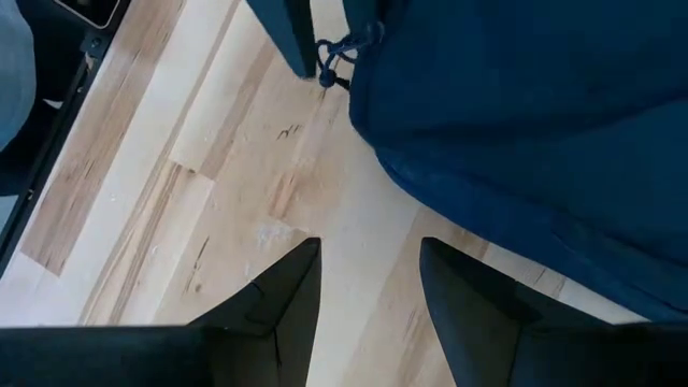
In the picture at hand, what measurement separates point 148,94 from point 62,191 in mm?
104

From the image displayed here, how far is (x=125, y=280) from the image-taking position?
0.823 feet

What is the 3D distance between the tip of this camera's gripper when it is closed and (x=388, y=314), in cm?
11.5

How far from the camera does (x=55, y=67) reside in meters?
0.283

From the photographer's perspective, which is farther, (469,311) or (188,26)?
(188,26)

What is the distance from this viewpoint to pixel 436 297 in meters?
0.091

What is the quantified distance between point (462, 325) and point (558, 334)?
0.097 feet

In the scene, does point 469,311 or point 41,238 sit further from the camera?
point 41,238

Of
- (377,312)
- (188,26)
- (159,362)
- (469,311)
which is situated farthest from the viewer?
(188,26)

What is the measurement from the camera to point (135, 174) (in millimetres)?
259

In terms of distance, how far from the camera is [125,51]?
0.274 meters

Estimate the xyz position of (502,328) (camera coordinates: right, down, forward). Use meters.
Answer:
(0.029, 0.024, 0.062)

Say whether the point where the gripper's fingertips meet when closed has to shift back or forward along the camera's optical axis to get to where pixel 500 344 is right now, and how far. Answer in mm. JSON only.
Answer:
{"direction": "back", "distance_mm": 46}

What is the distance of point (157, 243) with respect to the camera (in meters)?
0.249

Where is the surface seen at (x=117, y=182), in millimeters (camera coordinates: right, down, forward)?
(-170, -10, 262)

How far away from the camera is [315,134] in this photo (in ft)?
0.761

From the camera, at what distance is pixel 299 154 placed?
23.3 cm

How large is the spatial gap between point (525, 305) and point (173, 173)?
0.811 ft

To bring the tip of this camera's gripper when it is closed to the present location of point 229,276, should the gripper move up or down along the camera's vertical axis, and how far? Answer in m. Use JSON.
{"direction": "down", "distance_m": 0.037}

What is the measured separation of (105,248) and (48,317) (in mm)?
71

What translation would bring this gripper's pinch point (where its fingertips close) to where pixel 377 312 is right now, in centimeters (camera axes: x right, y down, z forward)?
(1.1, 5.3, 10.2)

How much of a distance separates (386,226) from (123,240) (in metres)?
0.193

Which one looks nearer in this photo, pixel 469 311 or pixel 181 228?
pixel 469 311

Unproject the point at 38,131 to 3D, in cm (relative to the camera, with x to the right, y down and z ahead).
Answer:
(-25.1, -5.2, 28.4)

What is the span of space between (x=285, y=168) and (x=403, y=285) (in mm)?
107

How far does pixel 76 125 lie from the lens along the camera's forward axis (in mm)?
276

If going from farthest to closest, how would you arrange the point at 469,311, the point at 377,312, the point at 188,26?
the point at 188,26
the point at 377,312
the point at 469,311
